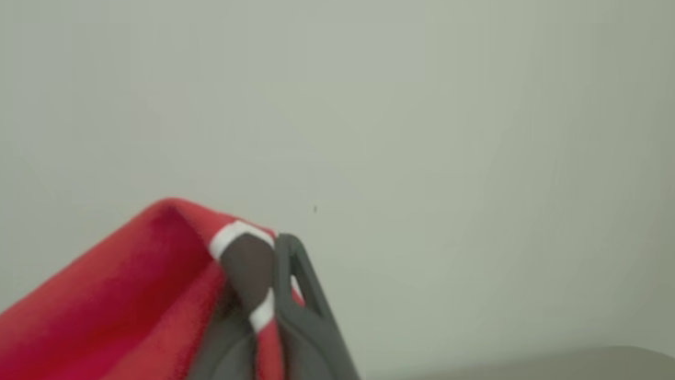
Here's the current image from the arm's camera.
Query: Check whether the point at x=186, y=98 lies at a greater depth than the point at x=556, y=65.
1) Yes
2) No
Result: 2
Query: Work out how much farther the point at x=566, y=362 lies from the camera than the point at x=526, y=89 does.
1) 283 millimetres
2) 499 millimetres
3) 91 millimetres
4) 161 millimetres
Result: 3
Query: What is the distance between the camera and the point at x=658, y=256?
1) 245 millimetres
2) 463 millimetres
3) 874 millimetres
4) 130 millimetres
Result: 3
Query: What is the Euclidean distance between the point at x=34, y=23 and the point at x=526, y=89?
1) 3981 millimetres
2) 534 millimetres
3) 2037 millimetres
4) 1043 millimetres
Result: 2
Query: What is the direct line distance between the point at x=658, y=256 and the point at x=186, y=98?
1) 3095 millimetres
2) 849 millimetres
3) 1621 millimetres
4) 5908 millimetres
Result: 2
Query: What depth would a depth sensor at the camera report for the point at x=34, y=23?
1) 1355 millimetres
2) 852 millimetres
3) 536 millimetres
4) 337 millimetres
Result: 4
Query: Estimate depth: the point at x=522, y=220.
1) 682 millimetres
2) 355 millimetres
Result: 1
